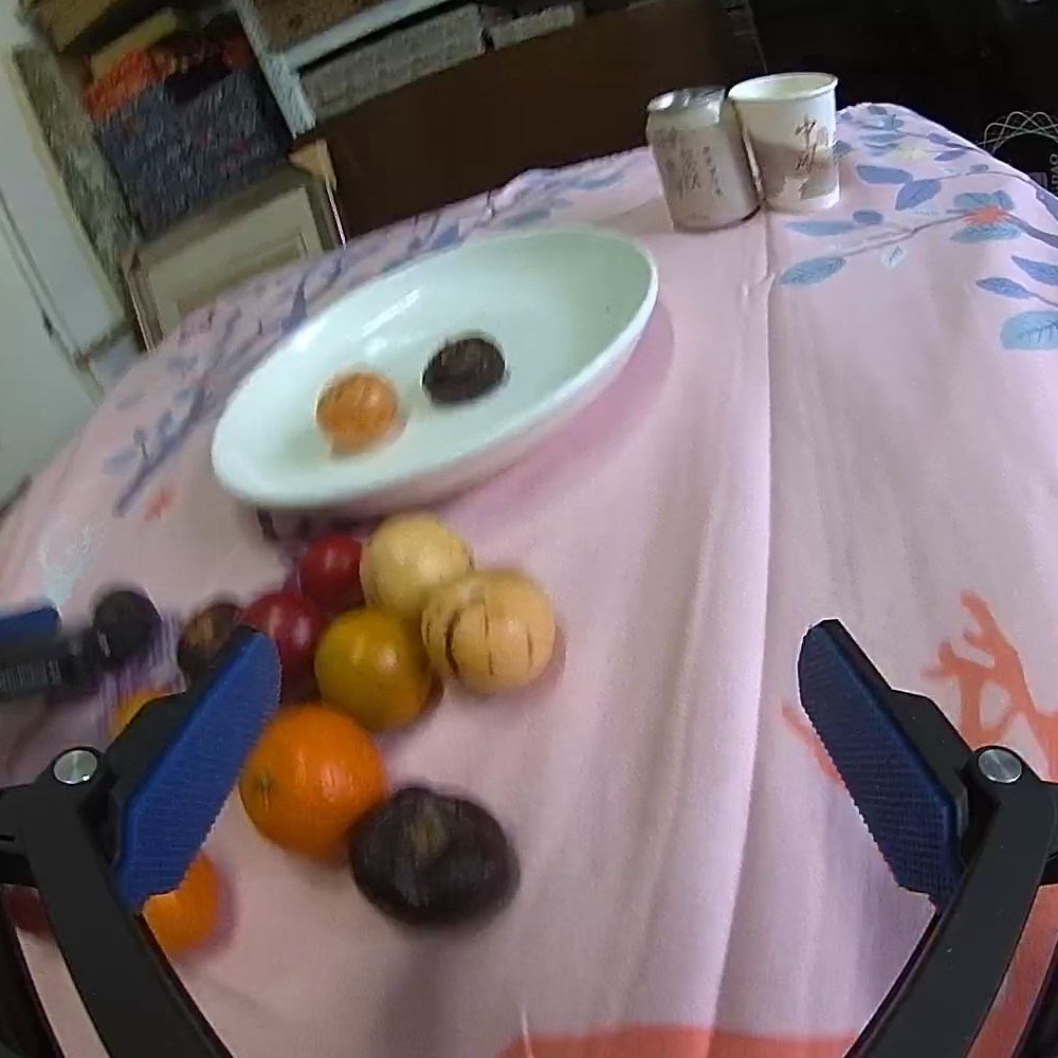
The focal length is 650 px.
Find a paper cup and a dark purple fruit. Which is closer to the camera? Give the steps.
Paper cup: pixel (791, 139), depth ≈ 35.4 cm
Dark purple fruit: pixel (462, 368), depth ≈ 31.3 cm
Compare the depths: 31.3 < 35.4
Closer to the camera: dark purple fruit
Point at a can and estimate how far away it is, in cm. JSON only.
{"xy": [695, 159], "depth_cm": 38.5}
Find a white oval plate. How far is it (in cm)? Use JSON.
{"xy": [602, 287], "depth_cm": 36.0}
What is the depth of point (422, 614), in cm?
19.1
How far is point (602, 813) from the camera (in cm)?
14.9
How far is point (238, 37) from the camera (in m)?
1.242
